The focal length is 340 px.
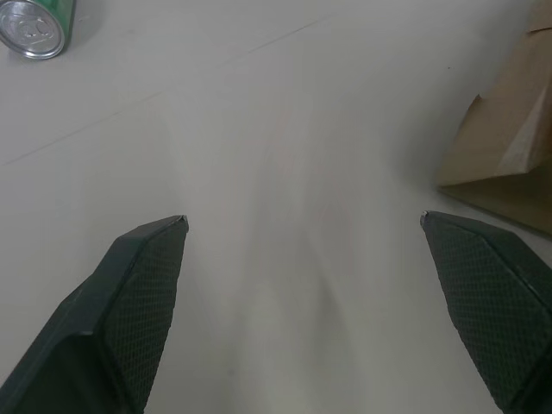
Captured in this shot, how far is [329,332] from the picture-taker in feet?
0.482

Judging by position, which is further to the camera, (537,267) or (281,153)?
(281,153)

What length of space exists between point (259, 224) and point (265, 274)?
0.029 meters

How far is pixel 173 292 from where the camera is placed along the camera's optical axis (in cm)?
8.7

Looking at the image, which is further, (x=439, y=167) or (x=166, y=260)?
(x=439, y=167)

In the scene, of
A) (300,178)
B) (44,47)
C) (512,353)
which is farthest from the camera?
(44,47)

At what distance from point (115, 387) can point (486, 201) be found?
0.175 m

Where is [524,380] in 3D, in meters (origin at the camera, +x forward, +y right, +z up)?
(0.060, 0.045, -0.031)

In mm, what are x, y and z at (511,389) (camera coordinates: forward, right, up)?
(63, 44, -34)

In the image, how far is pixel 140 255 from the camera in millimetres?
69

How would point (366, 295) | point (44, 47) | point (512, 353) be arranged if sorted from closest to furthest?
point (512, 353), point (366, 295), point (44, 47)

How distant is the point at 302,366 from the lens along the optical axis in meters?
0.140

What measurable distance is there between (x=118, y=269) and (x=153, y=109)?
203 millimetres

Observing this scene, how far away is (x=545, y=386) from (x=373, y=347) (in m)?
0.087

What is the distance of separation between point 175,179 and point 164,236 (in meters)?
0.128

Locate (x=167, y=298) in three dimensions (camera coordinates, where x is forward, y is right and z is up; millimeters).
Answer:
(81, -26, -22)

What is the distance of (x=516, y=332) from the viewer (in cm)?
6.3

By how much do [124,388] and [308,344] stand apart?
0.317 ft

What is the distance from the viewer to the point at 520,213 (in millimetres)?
160

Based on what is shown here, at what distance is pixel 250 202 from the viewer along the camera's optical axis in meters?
0.189

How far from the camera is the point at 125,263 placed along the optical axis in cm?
6.6

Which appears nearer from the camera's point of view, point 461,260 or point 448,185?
point 461,260

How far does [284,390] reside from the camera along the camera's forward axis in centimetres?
13.4
